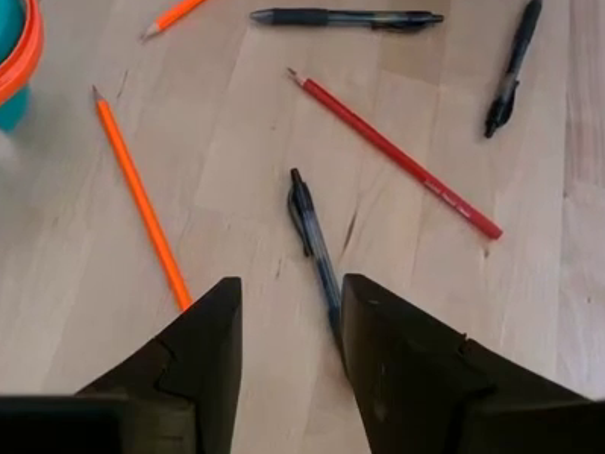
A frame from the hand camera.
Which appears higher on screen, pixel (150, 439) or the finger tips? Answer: The finger tips.
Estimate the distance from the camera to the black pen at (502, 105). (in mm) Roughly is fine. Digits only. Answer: 336
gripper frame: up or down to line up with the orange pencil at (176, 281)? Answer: down
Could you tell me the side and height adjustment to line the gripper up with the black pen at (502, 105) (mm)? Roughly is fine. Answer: right 173, up 12
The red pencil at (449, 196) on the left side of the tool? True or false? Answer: False.
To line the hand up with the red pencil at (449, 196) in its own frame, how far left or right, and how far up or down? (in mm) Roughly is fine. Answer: right 126, down 40
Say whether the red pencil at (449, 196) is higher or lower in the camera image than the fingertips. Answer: Higher.
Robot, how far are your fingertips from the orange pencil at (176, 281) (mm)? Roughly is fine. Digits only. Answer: 177
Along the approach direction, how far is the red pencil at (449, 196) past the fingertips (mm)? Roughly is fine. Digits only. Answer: 203
